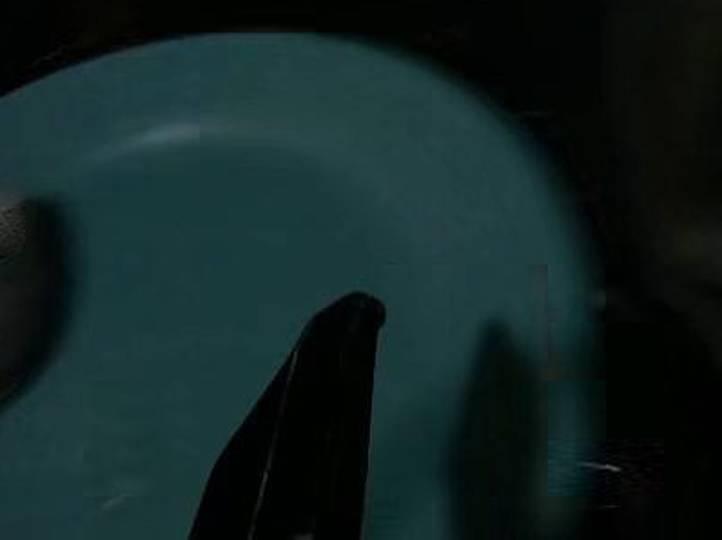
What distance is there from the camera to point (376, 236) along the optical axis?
184 mm

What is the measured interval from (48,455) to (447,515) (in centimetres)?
9.6

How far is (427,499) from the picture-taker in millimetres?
137

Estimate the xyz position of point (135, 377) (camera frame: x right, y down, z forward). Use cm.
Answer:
(-5.3, 2.6, 18.3)

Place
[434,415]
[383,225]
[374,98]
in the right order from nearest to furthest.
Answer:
[434,415]
[383,225]
[374,98]

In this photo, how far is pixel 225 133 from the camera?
22.5cm

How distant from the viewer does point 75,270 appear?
207 millimetres

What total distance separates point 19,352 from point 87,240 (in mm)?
36

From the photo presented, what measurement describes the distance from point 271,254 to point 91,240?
52mm

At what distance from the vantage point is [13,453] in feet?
0.59

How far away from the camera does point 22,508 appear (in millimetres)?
171

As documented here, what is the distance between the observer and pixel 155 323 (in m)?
0.19

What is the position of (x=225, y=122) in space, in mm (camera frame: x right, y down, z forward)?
(-41, -45, 226)

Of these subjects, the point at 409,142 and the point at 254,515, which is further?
the point at 409,142

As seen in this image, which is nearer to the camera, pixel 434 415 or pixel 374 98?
pixel 434 415

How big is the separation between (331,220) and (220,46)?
0.258ft

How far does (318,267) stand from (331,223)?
0.49 inches

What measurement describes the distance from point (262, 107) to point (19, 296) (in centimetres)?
8.4

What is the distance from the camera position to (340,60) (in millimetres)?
224

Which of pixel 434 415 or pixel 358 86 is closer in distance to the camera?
pixel 434 415

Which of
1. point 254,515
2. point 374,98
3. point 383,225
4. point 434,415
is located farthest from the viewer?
point 374,98

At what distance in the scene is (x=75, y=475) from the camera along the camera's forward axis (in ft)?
0.57

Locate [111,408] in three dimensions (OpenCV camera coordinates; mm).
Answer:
(-58, 32, 180)
